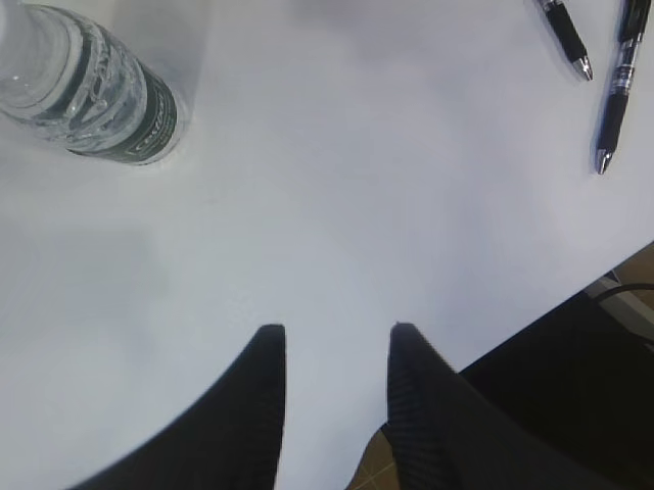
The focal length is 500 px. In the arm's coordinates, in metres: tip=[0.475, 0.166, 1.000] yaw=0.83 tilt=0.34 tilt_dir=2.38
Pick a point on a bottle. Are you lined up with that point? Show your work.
Bottle: pixel (74, 86)
Going straight down, the gripper lands at: (329, 263)
Offset right in the image ≈ -0.109 m
Offset up in the image ≈ 0.086 m
Image right, in the arm's axes = (cos(yaw), sin(yaw)) = (cos(0.83), sin(0.83)) = (0.675, 0.738)
Image up, in the arm's axes = (-sin(yaw), cos(yaw)) = (-0.738, 0.675)
Move = offset right × image right + offset up × image up = -0.109 × (0.675, 0.738) + 0.086 × (-0.738, 0.675) = (-0.137, -0.022) m
Goal = tip + move = (0.475, 0.166) + (-0.137, -0.022) = (0.338, 0.144) m
Distance to move = √((-0.137)² + (-0.022)²) = 0.139 m
Lined up (within 0.02 m)? 0.139 ≥ 0.02, so no
